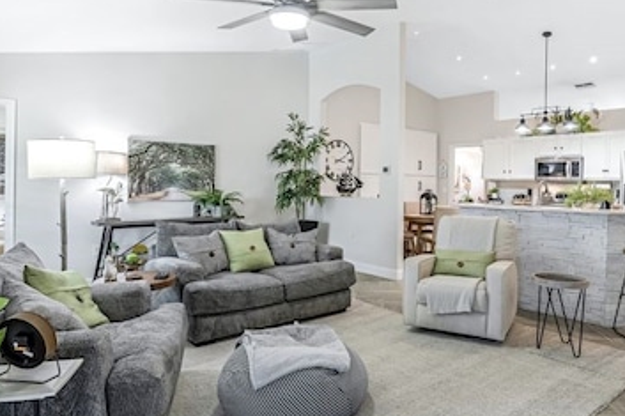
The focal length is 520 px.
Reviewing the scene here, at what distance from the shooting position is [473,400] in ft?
9.70

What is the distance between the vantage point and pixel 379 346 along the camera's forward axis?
13.0ft

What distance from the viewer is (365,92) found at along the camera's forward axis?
330 inches

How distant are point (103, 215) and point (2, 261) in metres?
3.46

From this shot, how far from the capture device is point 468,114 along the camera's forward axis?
29.0 ft

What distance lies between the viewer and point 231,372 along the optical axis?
2736 millimetres

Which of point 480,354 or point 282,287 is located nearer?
point 480,354

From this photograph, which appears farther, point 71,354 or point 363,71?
point 363,71

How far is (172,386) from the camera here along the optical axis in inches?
110

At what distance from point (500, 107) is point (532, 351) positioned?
5552 mm

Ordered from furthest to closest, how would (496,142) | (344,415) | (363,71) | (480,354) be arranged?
1. (496,142)
2. (363,71)
3. (480,354)
4. (344,415)

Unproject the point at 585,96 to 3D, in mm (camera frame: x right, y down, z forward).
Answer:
(4063, -1659, 7295)

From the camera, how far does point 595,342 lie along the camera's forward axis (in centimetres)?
402

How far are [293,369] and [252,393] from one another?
0.23 meters

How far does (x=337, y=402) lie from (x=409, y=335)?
68.1 inches

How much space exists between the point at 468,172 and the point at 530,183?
1.36m

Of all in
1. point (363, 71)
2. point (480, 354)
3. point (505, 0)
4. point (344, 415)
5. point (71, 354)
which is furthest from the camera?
point (363, 71)

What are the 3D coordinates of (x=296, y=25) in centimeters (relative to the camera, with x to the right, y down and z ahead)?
(-11, -135, 380)

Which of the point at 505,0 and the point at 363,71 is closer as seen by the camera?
the point at 505,0

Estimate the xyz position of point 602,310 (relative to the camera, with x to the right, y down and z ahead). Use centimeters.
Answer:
(263, 93, 451)

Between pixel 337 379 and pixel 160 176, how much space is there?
182 inches

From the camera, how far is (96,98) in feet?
20.4

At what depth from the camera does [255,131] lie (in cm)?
716
